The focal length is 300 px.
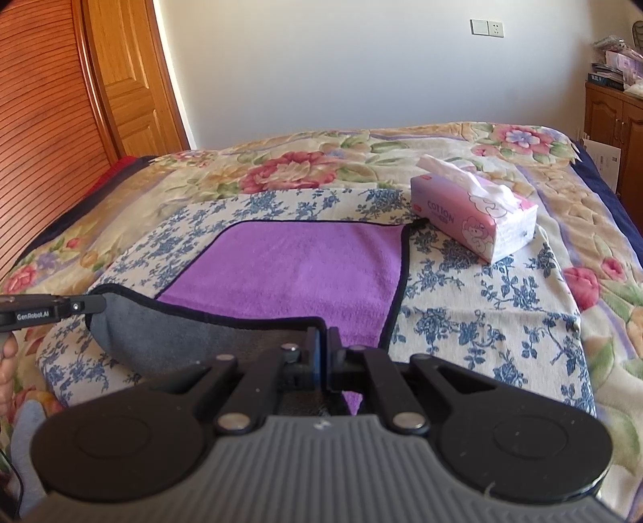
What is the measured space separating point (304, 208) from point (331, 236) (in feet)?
0.389

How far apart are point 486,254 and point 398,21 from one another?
1.455 meters

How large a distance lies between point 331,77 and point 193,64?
3.103 feet

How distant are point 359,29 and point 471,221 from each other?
1452 mm

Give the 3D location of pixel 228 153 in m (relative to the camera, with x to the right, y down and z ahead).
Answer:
(-0.324, -0.379, 0.941)

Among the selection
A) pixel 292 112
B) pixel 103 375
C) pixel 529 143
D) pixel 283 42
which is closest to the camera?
pixel 103 375

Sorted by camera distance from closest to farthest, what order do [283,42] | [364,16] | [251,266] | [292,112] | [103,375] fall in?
[103,375] < [251,266] < [364,16] < [283,42] < [292,112]

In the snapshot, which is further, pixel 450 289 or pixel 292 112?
pixel 292 112

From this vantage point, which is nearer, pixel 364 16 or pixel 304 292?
pixel 304 292

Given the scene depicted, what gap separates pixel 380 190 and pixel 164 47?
2.004 metres

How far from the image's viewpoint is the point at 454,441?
4.6cm

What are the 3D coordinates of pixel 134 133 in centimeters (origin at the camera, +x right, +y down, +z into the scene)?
(-113.3, -77.8, 139.4)

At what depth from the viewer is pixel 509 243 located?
0.291 m

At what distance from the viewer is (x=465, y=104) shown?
1266 mm

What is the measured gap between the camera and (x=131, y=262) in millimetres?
445

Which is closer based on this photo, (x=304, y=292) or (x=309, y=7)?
(x=304, y=292)

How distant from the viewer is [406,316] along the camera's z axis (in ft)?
0.856

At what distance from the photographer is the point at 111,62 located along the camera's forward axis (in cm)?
108.9

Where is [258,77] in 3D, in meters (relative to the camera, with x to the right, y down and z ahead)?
(-0.385, -1.102, 1.490)

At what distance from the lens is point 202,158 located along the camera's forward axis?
954 millimetres

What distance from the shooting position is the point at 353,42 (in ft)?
4.041

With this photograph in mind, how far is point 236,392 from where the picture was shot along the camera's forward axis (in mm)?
65

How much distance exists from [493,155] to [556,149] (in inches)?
8.41
